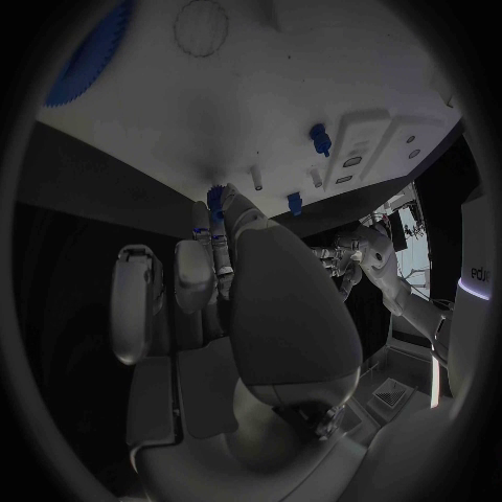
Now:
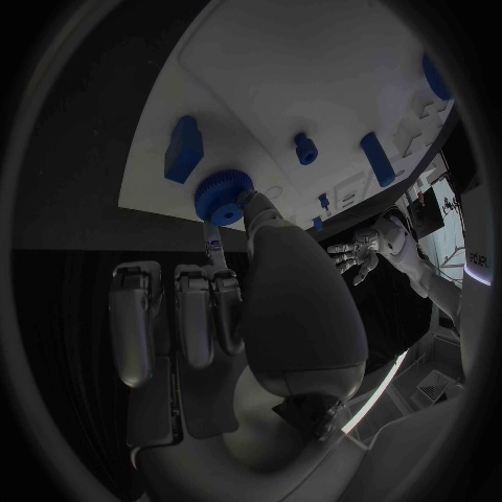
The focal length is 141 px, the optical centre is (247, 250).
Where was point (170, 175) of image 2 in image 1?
moved
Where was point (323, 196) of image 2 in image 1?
[321, 130]
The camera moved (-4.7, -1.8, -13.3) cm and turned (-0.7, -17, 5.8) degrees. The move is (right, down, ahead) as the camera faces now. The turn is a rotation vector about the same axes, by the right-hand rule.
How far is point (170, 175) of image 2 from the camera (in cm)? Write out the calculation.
In image 1: it moved, so can't triangulate
Depth by eye: about 6.6 cm
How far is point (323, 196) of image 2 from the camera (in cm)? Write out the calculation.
In image 1: (321, 130)
Lens distortion: too large to triangulate
Depth by eye: about 20.3 cm
